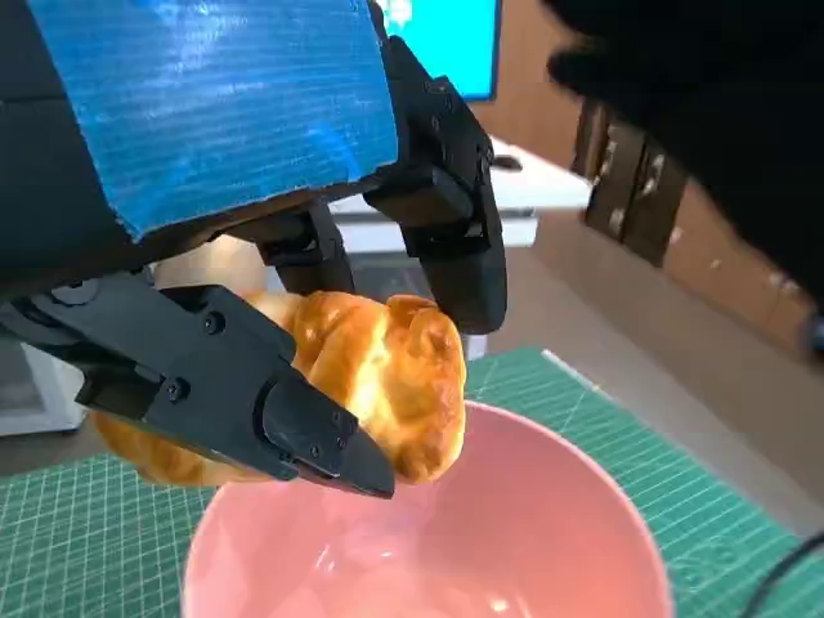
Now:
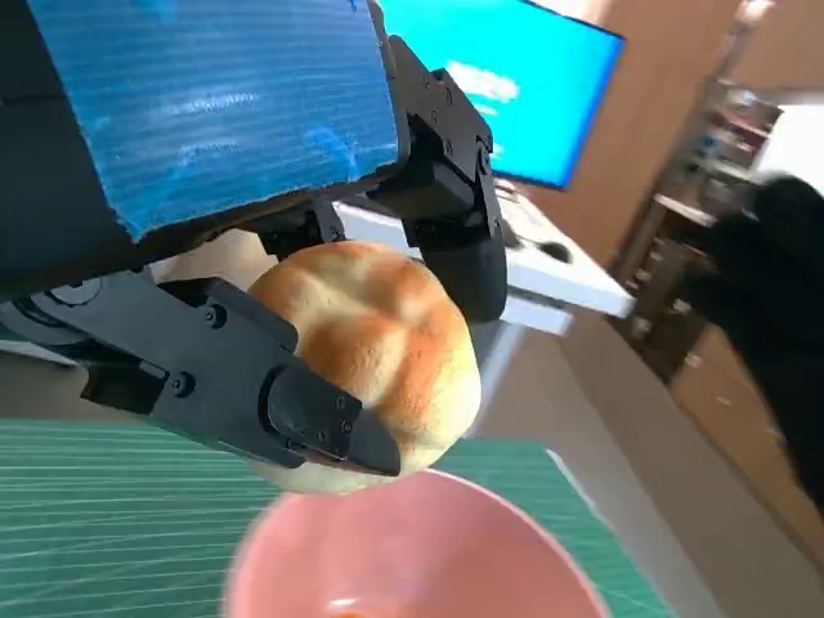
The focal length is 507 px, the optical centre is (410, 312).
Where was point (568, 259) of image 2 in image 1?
[522, 167]
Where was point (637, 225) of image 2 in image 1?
[585, 121]
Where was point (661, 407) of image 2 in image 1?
[657, 289]
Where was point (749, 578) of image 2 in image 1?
[782, 420]
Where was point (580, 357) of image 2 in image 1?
[566, 265]
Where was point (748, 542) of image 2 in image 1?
[773, 388]
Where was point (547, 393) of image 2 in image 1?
[545, 309]
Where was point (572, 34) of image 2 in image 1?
out of view
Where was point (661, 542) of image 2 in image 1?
[691, 414]
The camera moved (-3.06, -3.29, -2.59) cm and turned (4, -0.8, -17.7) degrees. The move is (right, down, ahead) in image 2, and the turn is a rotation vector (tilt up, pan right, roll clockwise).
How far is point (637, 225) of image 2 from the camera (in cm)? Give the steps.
In image 1: (585, 121)
Lens distortion: small
With the camera's turn undone = (585, 121) rotated by (-4, 0.8, 17.7) degrees = (633, 221)
Disparity in x = 633 − 637 = -4 px, too small to triangulate
Depth by eye ≈ 320.6 cm
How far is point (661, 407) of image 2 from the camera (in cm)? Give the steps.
In image 1: (657, 289)
Lens distortion: small
With the camera's turn undone = (657, 289) rotated by (-4, 0.8, 17.7) degrees = (657, 402)
Disparity in y = 402 − 407 = -5 px, too small to triangulate
Depth by eye ≈ 260.2 cm
